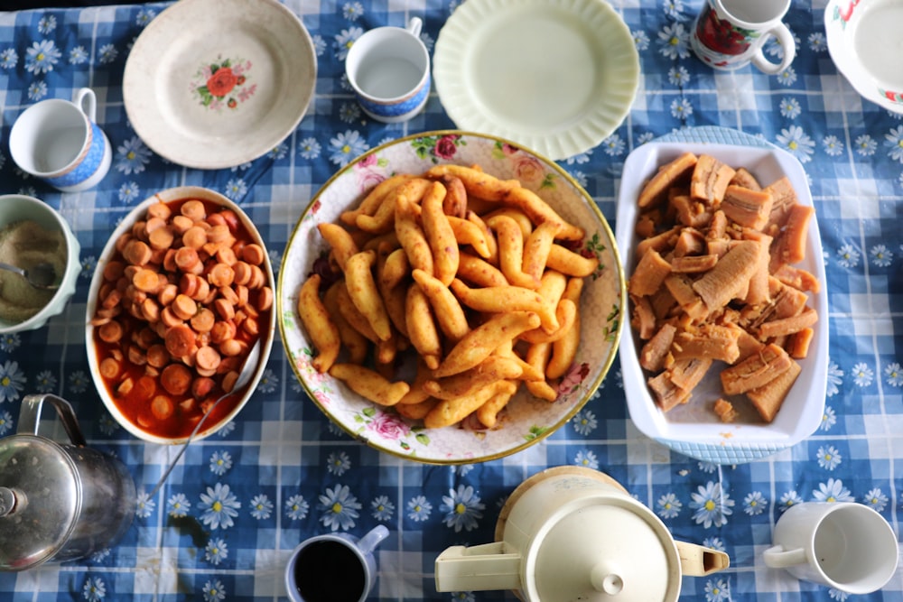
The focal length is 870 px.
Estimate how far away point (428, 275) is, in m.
0.767
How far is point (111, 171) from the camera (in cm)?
93.7
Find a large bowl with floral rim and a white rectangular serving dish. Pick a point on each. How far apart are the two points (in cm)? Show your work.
Large bowl with floral rim: at (523, 407), depth ≈ 82.4 cm
White rectangular serving dish: at (700, 410), depth ≈ 85.9 cm
Offset in the image plane ≈ 17.8 cm
Depth offset = 85.9 − 82.4 = 3.5 cm
Total distance = √(offset in the image plane² + depth offset²) = √(17.8² + 3.5²) = 18.1 cm
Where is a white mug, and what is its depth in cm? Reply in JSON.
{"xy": [835, 545], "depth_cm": 84.5}
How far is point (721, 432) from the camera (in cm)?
83.9
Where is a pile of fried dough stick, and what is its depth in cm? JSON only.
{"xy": [447, 297], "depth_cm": 76.7}
